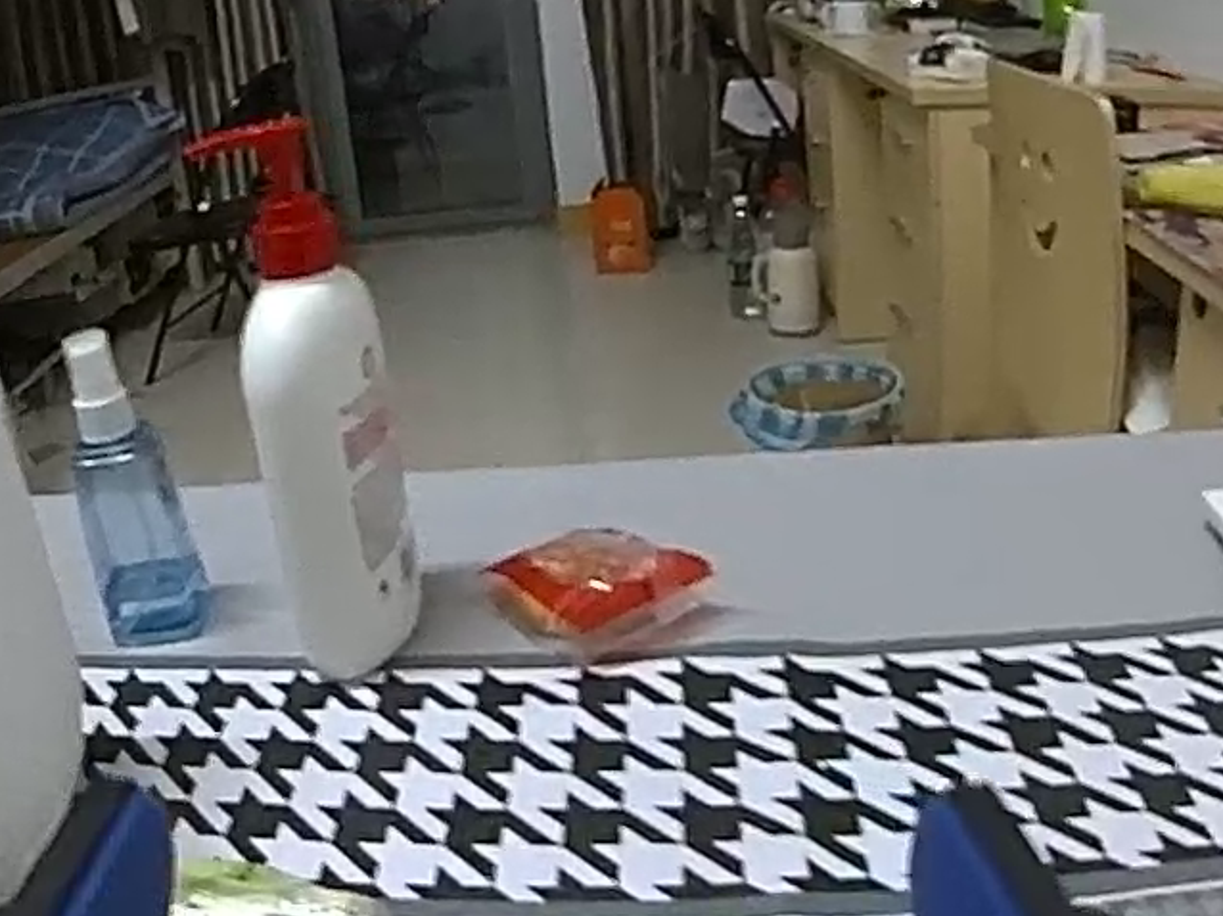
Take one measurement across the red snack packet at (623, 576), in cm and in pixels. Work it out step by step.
Actual size ≈ 7.7 cm
Opposite edges: (501, 607), (700, 557)
Size in pixels = √((700 - 501)² + (607 - 557)²) = 205 px
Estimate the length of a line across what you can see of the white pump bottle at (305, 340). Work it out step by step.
Actual size ≈ 19.7 cm
Opposite edges: (258, 123), (377, 664)
Size in pixels = √((377 - 258)² + (664 - 123)²) = 554 px
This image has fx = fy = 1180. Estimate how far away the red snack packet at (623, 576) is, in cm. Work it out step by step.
Depth = focal length × actual size / size in pixels = 1180 × 7.7 / 205 = 44.3 cm
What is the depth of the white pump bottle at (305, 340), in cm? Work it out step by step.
Depth = focal length × actual size / size in pixels = 1180 × 19.7 / 554 = 42.0 cm
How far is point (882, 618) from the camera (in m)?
0.428
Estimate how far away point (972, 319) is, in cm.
177.3
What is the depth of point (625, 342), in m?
2.902
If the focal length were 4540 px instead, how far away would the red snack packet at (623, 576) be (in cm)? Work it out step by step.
Depth = focal length × actual size / size in pixels = 4540 × 7.7 / 205 = 170.5 cm
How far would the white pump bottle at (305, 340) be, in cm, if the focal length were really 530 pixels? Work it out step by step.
Depth = focal length × actual size / size in pixels = 530 × 19.7 / 554 = 18.8 cm
